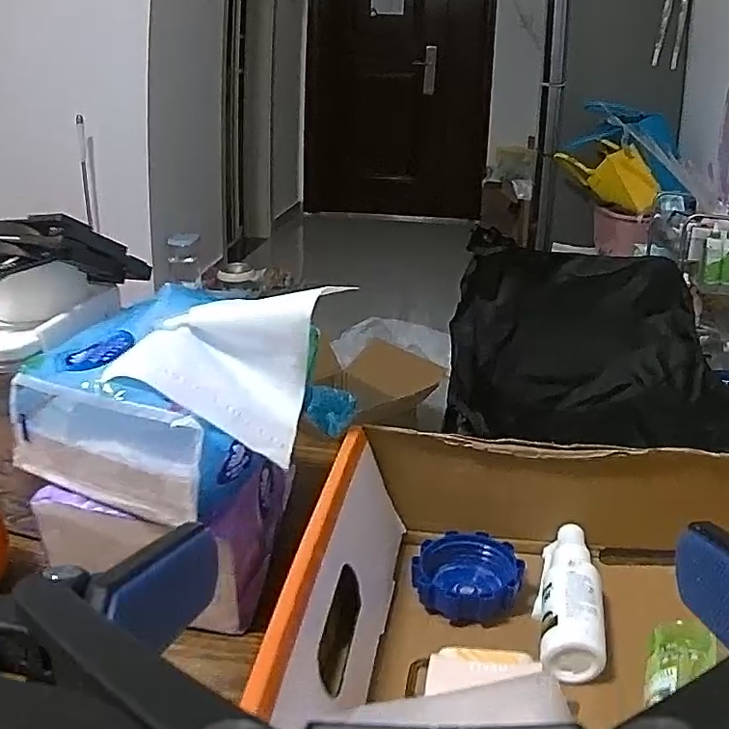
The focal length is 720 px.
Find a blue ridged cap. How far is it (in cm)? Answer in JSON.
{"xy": [468, 572], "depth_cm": 33.7}
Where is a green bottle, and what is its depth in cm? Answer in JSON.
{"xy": [675, 659], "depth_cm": 27.1}
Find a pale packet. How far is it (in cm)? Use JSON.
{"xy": [482, 673], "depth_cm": 25.4}
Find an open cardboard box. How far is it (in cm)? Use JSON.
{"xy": [646, 480], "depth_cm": 36.6}
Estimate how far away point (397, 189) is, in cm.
465.2
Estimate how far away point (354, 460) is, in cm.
33.6
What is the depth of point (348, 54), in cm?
432.8
